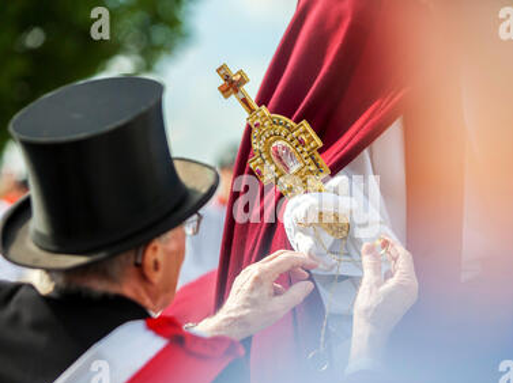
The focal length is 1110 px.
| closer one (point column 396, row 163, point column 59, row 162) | point column 59, row 162 |
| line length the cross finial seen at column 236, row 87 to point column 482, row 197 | 42 cm |
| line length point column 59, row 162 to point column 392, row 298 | 51 cm |
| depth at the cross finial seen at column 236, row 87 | 169 cm |
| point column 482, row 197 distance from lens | 174 cm |
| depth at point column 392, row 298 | 159 cm |
